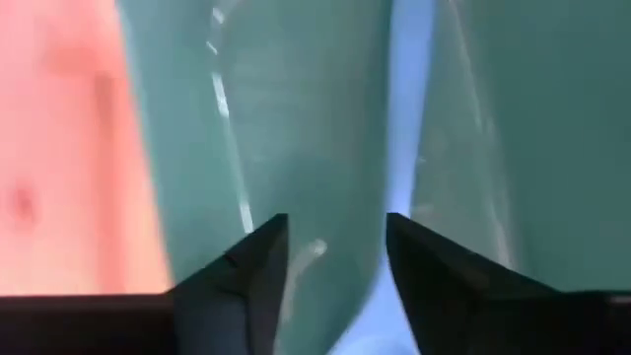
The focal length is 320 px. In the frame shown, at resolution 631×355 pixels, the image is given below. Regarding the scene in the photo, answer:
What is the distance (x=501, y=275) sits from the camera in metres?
0.064

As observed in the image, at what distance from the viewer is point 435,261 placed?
0.073 m

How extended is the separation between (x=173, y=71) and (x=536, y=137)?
7.76 inches

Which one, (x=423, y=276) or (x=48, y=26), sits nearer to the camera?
(x=423, y=276)

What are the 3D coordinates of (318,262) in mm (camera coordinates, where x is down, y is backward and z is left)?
(49, -180, -3)

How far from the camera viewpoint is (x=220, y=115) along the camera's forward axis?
17.7cm

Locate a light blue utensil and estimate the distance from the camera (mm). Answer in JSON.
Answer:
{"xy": [403, 148], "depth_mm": 185}

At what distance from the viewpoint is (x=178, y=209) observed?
0.174m

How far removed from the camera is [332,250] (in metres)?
0.181

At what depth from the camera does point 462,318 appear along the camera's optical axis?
2.48 inches

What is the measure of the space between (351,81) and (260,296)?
0.465 feet

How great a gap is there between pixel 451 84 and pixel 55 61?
0.715ft

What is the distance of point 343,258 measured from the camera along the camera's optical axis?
0.182 metres

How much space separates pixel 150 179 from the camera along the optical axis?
172 millimetres

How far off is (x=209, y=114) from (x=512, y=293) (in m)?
0.161

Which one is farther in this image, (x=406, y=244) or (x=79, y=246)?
(x=79, y=246)

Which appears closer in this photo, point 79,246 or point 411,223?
point 411,223

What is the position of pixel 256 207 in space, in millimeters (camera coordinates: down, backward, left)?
(18, -179, 32)
